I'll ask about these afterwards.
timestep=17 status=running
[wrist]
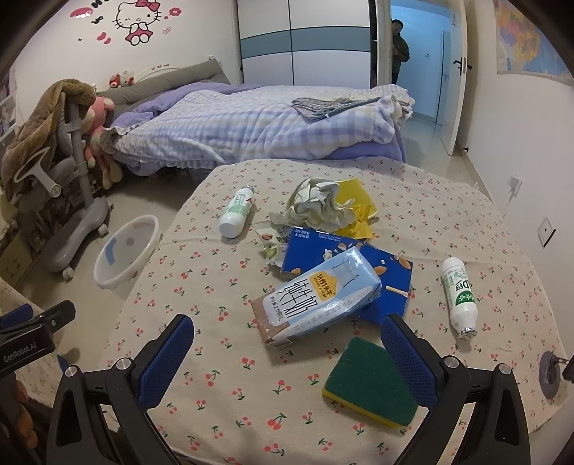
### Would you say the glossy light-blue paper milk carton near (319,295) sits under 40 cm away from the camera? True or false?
true

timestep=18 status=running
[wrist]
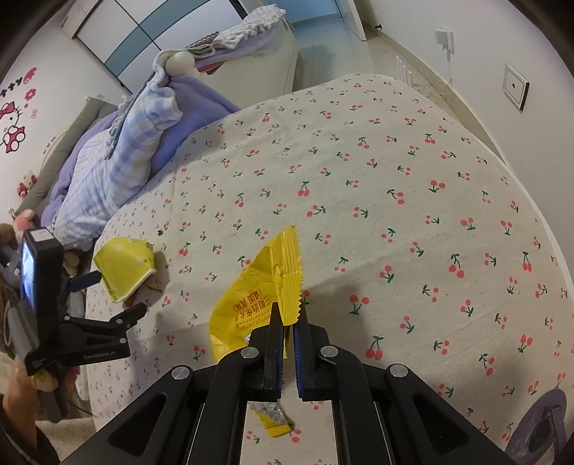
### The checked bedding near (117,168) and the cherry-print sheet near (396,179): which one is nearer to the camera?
cherry-print sheet

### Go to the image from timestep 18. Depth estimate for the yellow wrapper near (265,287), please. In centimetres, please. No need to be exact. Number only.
13

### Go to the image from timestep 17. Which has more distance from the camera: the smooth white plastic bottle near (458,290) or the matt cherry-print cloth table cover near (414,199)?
matt cherry-print cloth table cover

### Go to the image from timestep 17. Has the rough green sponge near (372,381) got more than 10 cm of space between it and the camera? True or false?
true

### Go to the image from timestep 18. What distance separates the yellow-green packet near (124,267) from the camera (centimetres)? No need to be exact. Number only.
22

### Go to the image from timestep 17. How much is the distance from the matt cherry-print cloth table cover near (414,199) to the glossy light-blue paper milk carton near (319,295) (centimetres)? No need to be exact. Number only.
34

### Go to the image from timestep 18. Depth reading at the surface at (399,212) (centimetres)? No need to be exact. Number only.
17

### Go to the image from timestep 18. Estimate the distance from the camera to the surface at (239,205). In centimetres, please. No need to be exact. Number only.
25

